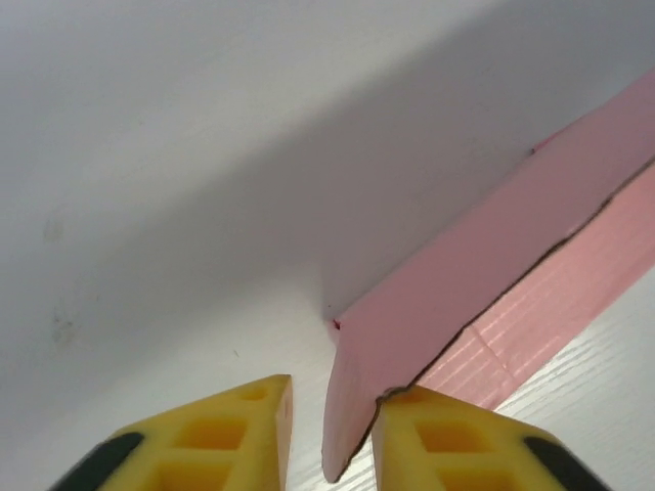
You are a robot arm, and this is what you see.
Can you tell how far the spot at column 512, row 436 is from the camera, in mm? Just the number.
64
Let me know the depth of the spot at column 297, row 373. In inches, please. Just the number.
8.2
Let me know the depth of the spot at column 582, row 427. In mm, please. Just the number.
208
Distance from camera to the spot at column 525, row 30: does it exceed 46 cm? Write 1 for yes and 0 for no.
0
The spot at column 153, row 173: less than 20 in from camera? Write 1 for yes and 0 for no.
1
